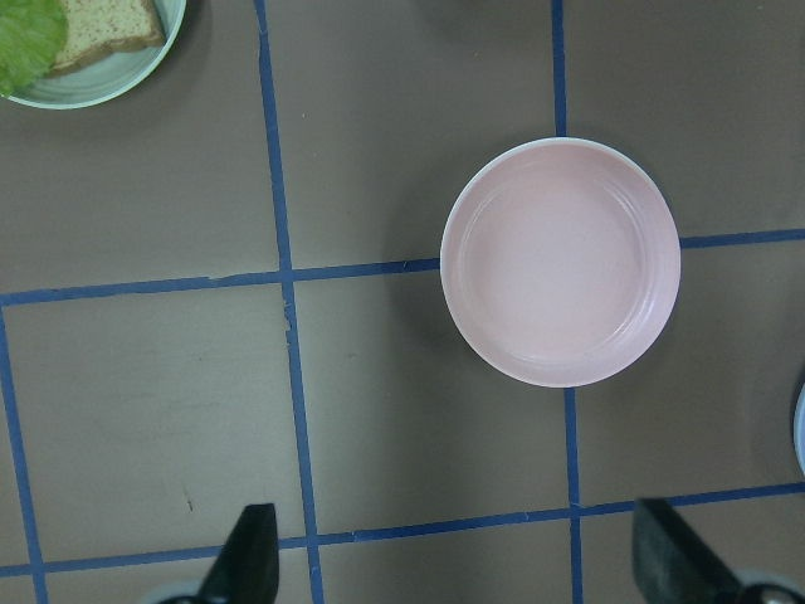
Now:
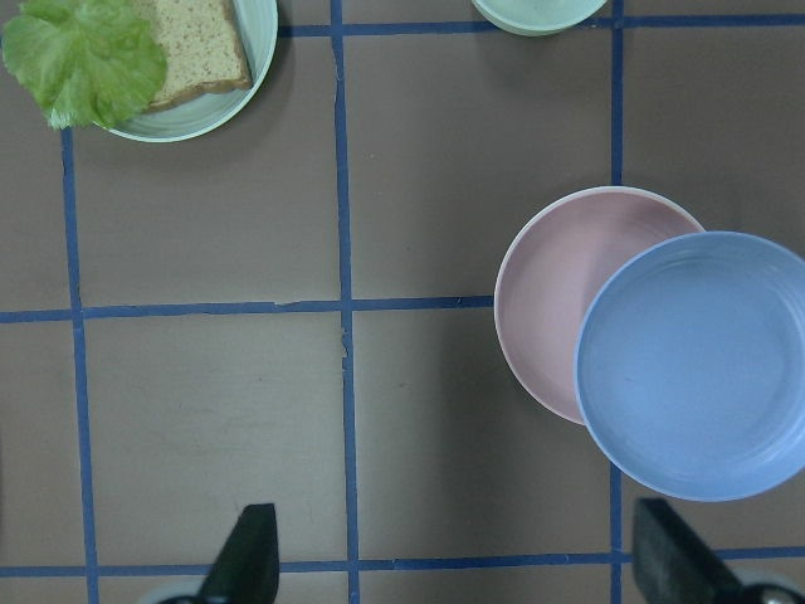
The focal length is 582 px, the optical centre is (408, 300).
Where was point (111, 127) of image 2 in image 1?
[9, 94]
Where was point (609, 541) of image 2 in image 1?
[567, 497]
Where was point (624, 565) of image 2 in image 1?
[582, 519]
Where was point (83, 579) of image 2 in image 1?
[28, 577]
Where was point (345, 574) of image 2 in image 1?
[304, 550]
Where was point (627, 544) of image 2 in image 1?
[584, 498]
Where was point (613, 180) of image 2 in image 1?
[557, 131]
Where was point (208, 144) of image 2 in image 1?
[122, 108]
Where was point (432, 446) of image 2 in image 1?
[385, 415]
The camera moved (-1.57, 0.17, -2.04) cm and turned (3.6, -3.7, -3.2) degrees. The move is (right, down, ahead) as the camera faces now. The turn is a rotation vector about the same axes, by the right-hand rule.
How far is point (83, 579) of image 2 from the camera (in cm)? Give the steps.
Match in image 1: (28, 577)
Lens distortion: small
Corrected for the turn = (28, 577) rotated by (-3.6, 3.7, 3.2) degrees = (53, 590)
Parallax in x = 53 - 83 = -30 px
Pixels from centre = 53 - 408 = -355 px
Depth = (focal length * move right - pixels from centre * move ahead) / parallax = (582 * (-1.57) - (-355) * (-2.04)) / (-30) = (-913.74 - 724.2) / (-30) = -1637.94 / (-30) = 54.6 cm
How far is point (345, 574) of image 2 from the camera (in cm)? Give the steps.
Match in image 1: (304, 550)
Lens distortion: small
Corrected for the turn = (304, 550) rotated by (-3.6, 3.7, 3.2) degrees = (325, 586)
Parallax in x = 325 - 345 = -20 px
Pixels from centre = 325 - 408 = -83 px
Depth = (focal length * move right - pixels from centre * move ahead) / parallax = (582 * (-1.57) - (-83) * (-2.04)) / (-20) = (-913.74 - 169.32) / (-20) = -1083.06 / (-20) = 54.2 cm
